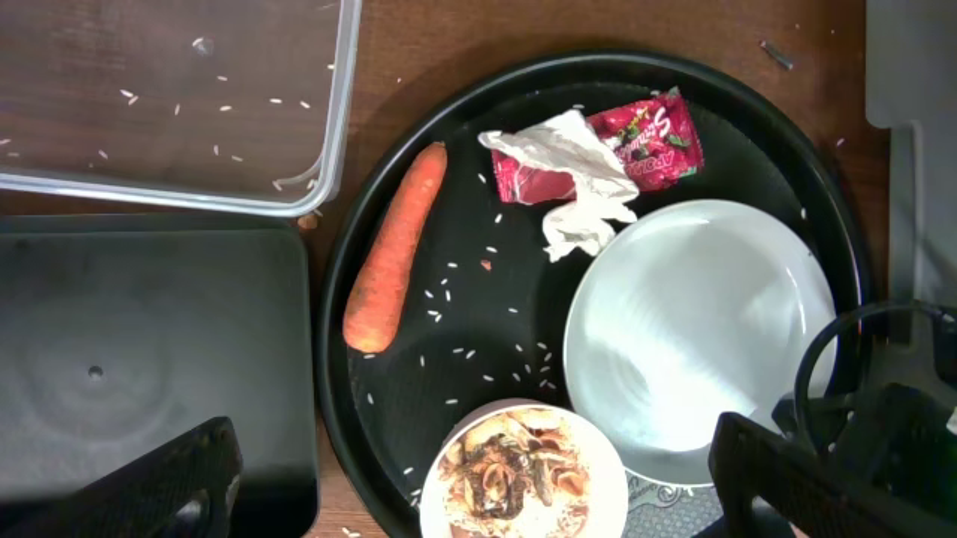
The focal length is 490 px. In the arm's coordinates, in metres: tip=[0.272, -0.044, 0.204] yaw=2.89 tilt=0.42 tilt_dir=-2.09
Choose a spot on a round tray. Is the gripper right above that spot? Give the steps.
Round tray: at (465, 195)
Going straight down, the gripper lands at: (438, 305)
Gap right in the picture ~ 0.017 m
Gap up in the picture ~ 0.068 m
Picture right, in the arm's axes = (cos(yaw), sin(yaw)) = (cos(2.89), sin(2.89)) = (-0.969, 0.249)
Picture up, in the arm's axes = (-sin(yaw), cos(yaw)) = (-0.249, -0.969)
Move = gap right * picture right + gap up * picture up = 0.017 * (-0.969, 0.249) + 0.068 * (-0.249, -0.969) = (-0.033, -0.062) m
New position = tip + move = (0.272, -0.044) + (-0.033, -0.062) = (0.239, -0.106) m
Distance to move = sqrt((-0.033)**2 + (-0.062)**2) = 0.070 m
Lined up (within 0.02 m)? 0.070 >= 0.02, so no
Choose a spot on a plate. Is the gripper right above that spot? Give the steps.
Plate: at (703, 329)
Going straight down, the gripper lands at: (438, 305)
Gap right in the picture ~ 0.178 m
Gap up in the picture ~ -0.019 m
Picture right, in the arm's axes = (cos(yaw), sin(yaw)) = (cos(2.89), sin(2.89)) = (-0.969, 0.249)
Picture up, in the arm's axes = (-sin(yaw), cos(yaw)) = (-0.249, -0.969)
Move = gap right * picture right + gap up * picture up = 0.178 * (-0.969, 0.249) + (-0.019) * (-0.249, -0.969) = (-0.168, 0.063) m
New position = tip + move = (0.272, -0.044) + (-0.168, 0.063) = (0.104, 0.019) m
Distance to move = sqrt((-0.168)**2 + 0.063**2) = 0.179 m
Lined up (within 0.02 m)? 0.179 >= 0.02, so no
